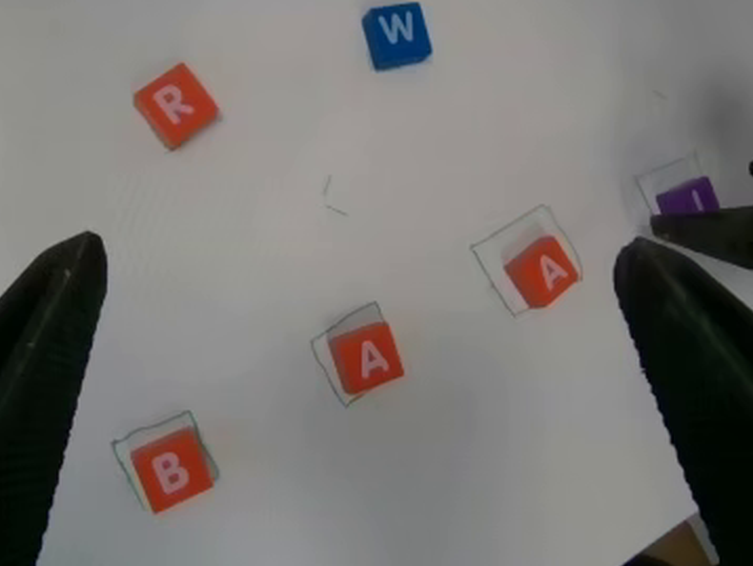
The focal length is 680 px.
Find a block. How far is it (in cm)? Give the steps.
Position in the image: (392, 24)
Opposite edges: (390, 6), (404, 64)
Span in pixels = sqrt((404 - 390)^2 + (64 - 6)^2) = 60 px
Real span ≈ 3.1 cm
Distance from the camera = focal length * real span / span in pixels = 680 * 3.1 / 60 = 35.1 cm
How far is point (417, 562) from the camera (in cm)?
35.8
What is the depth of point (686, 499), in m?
0.407
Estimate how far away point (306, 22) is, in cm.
36.5
